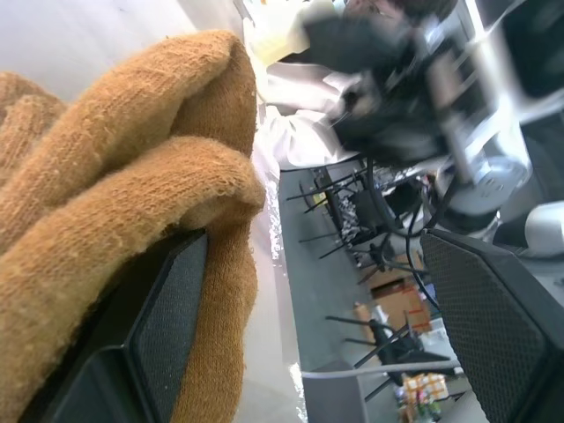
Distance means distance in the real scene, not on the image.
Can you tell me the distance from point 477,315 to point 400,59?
112 mm

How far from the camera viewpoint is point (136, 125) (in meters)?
0.072

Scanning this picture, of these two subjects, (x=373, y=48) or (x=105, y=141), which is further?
(x=373, y=48)

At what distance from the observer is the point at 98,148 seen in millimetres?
68

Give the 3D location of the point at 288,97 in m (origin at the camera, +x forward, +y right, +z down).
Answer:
(0.831, 0.014, -0.282)

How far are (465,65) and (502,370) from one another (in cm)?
11.6

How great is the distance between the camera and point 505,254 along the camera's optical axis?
0.244 ft

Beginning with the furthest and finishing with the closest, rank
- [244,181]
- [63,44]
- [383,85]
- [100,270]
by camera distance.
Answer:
[383,85]
[63,44]
[244,181]
[100,270]

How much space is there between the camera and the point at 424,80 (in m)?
0.143

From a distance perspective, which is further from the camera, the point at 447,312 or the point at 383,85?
the point at 383,85

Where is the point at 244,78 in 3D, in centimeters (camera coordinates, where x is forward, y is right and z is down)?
(10.0, -1.1, -3.9)

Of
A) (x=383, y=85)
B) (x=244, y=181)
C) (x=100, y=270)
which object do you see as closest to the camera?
(x=100, y=270)

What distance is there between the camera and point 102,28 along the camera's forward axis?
148 mm

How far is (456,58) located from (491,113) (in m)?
0.027

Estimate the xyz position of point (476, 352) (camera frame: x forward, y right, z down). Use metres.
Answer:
(0.074, 0.042, 0.030)

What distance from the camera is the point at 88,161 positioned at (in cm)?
6.6

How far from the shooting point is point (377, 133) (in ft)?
0.513

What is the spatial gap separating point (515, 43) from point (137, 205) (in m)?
0.160

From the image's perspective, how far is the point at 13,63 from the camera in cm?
9.5

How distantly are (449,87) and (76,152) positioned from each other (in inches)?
5.34

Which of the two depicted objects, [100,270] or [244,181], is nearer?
[100,270]

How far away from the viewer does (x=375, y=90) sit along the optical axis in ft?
0.506

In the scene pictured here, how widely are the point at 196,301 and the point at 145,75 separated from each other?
58 mm
